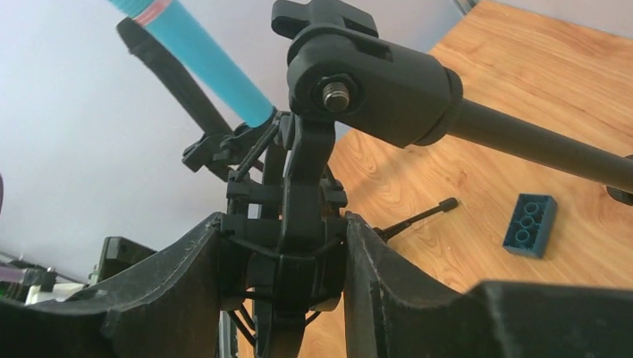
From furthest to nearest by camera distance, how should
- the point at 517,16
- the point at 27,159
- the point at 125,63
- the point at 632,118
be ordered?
the point at 27,159
the point at 125,63
the point at 517,16
the point at 632,118

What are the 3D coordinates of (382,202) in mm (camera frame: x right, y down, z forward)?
(101, 36, 601)

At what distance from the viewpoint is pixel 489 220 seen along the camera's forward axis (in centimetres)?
46.0

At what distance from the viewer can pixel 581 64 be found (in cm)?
48.1

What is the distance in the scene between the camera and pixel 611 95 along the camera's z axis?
17.17 inches

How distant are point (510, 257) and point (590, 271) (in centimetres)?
7.2

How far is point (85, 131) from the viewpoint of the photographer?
691 millimetres

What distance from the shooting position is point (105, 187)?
76.3 cm

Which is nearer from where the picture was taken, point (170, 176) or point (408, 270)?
point (408, 270)

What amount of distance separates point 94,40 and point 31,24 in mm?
92

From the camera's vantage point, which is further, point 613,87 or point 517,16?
point 517,16

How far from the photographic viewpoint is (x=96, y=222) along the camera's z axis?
80.1 centimetres

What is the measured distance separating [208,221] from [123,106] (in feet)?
2.15

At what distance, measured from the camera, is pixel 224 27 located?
2.141 feet

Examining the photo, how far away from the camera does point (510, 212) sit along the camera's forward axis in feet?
1.47

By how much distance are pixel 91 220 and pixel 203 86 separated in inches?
15.72

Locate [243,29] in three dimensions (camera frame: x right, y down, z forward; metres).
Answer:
(-0.128, -0.261, 0.662)

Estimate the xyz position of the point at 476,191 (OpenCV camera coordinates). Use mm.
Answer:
(200, 16, 495)

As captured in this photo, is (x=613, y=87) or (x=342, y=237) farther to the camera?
(x=613, y=87)

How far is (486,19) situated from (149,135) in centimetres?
63.8

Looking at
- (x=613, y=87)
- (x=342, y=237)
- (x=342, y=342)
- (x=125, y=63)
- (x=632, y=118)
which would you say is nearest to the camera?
(x=342, y=237)

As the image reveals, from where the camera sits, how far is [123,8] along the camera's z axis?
272mm

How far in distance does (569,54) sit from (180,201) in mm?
726
